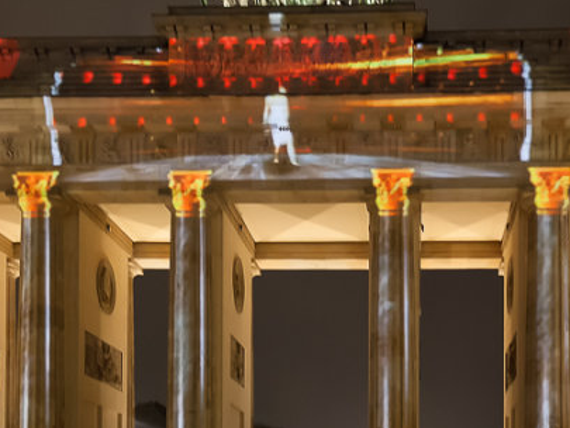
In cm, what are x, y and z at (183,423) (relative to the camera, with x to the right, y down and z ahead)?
(-296, 611, 4608)

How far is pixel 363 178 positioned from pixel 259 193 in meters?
3.28

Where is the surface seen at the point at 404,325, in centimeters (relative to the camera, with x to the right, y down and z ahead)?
(349, 326, 4596)

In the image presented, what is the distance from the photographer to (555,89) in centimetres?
4484

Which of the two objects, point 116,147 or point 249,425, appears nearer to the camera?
point 116,147

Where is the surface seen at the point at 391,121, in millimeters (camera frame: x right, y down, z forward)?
(3136, -2704, 46085)

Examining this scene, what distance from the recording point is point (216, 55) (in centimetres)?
4689

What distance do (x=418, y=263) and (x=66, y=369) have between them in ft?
36.5

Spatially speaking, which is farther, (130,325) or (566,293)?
(130,325)

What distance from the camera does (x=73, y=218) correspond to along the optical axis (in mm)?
48101

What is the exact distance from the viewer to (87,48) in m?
47.5

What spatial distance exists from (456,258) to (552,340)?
14077 mm

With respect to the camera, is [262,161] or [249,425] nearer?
[262,161]

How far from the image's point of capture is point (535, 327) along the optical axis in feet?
150

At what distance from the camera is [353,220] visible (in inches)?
2144

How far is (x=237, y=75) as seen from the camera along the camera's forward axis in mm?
46817

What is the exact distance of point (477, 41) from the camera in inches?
1848

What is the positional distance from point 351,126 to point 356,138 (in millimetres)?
428

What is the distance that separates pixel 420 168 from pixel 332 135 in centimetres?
275

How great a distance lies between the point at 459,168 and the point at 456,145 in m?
0.68

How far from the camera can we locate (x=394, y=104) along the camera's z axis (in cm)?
4564
